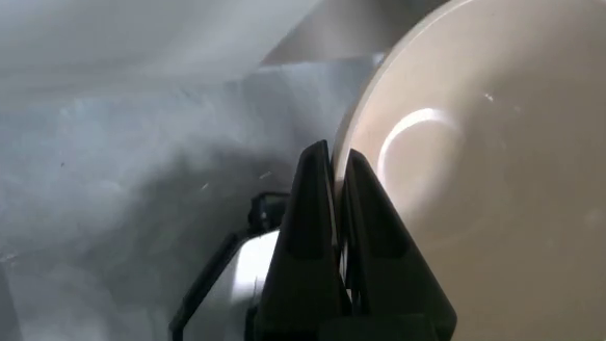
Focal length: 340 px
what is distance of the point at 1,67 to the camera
29.0 cm
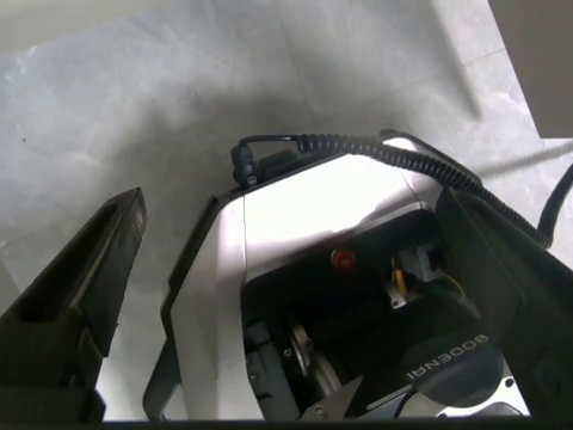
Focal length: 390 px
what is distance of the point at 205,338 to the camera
45.0 cm
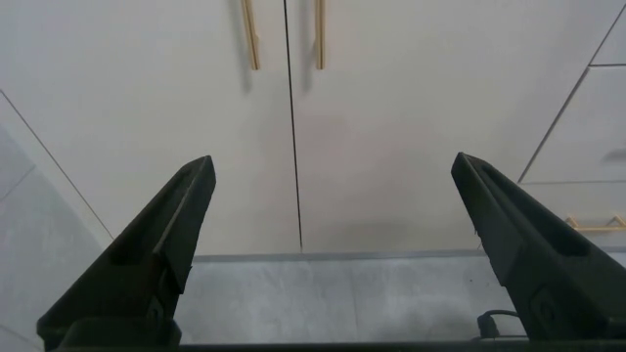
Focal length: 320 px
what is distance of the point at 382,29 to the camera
37.5 cm
